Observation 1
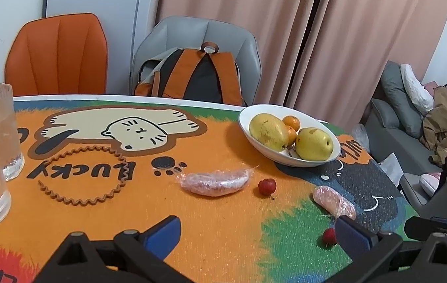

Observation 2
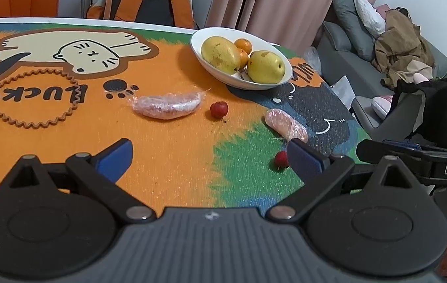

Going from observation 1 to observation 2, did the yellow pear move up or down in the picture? up
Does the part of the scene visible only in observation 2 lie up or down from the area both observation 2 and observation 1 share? down
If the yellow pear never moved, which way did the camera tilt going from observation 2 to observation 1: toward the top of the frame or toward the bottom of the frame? toward the top of the frame
